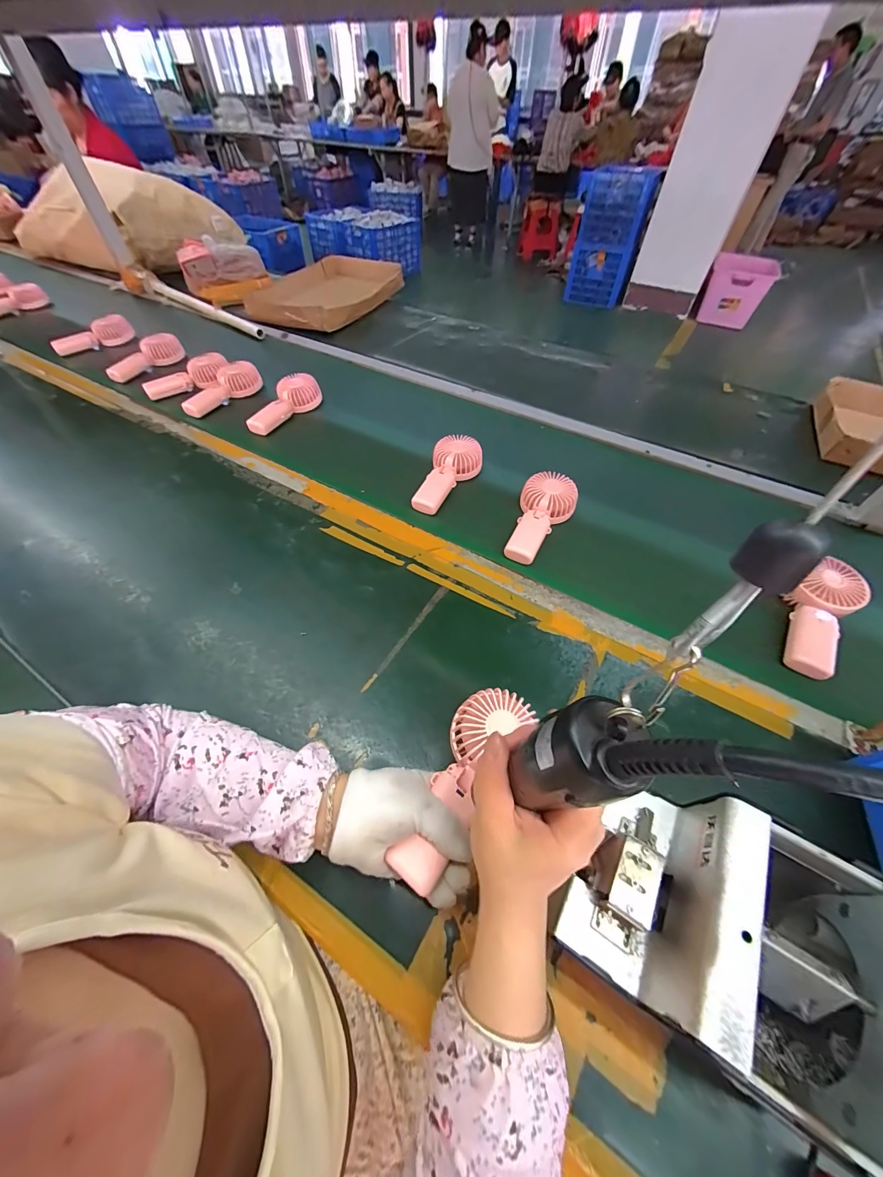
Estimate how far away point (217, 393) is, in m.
0.793
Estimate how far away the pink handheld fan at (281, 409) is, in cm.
78.9
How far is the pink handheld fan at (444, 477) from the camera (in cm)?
64.8
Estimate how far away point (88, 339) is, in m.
0.930
